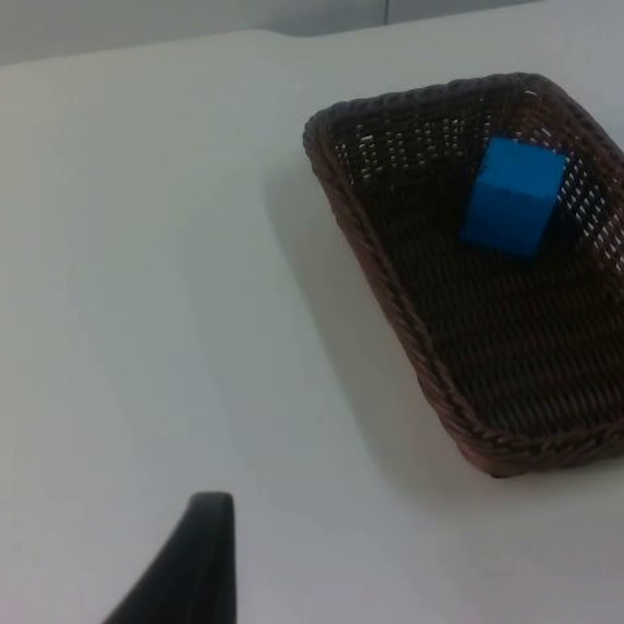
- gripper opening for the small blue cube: 4.8 cm.
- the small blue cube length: 6.9 cm.
